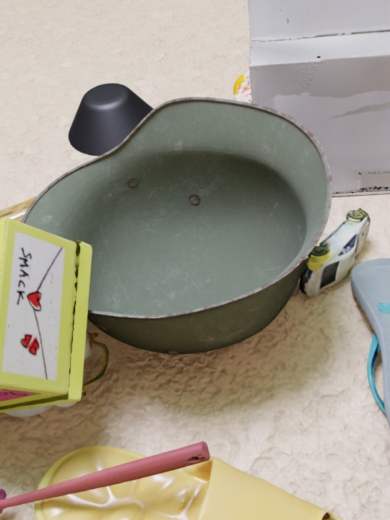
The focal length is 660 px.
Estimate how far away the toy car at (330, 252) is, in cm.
64.1
